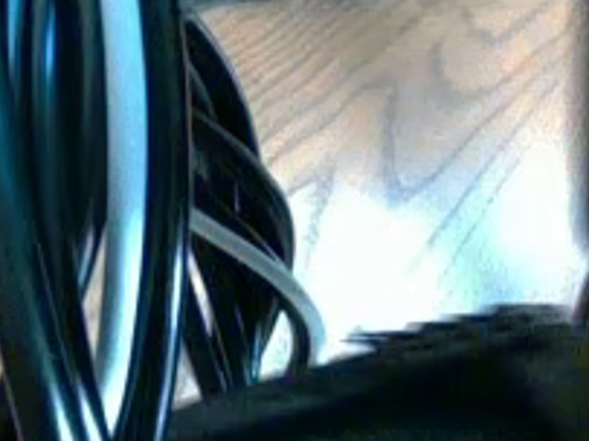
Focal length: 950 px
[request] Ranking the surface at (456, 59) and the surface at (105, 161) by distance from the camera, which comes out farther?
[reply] the surface at (456, 59)
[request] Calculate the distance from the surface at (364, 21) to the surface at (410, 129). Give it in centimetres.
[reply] approximately 5.8 centimeters
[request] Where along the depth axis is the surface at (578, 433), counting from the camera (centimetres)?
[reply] approximately 12.4 centimeters
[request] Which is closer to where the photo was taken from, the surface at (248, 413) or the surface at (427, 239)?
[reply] the surface at (248, 413)
